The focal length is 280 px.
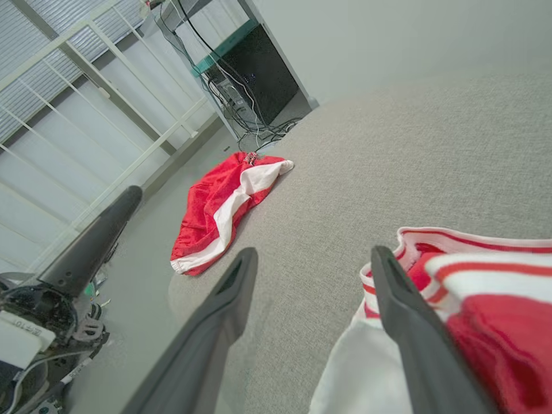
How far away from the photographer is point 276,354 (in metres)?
0.23

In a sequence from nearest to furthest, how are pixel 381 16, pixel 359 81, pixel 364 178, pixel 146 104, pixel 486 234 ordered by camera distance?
pixel 486 234 → pixel 364 178 → pixel 381 16 → pixel 359 81 → pixel 146 104

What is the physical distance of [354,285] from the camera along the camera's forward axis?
21.6 centimetres

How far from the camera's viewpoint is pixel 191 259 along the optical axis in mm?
404

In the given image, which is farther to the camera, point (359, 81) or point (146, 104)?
point (146, 104)

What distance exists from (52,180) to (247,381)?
2.18 meters

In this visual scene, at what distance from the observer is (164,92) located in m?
2.11

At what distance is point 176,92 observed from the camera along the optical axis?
214.3 cm

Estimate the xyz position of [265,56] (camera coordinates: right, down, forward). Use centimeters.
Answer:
(-5.3, -89.0, 176.0)

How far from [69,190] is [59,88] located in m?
0.61

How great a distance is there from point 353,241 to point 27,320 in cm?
22.4

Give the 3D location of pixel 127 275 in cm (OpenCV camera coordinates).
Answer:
(-75.9, 35.5, 152.7)

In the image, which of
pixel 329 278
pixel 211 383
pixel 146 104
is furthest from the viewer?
pixel 146 104

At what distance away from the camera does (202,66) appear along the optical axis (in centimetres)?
140.5

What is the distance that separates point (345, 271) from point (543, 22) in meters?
0.59

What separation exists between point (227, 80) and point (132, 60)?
0.91 m

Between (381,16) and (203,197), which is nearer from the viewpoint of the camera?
(203,197)

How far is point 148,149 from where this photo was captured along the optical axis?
212.6 centimetres

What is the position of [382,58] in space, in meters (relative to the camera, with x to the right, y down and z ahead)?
(0.271, -0.376, 0.714)

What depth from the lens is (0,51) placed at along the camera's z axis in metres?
1.68

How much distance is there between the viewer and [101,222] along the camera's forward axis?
19.2 cm

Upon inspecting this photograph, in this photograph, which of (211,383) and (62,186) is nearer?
(211,383)

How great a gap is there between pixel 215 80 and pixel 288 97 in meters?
0.52
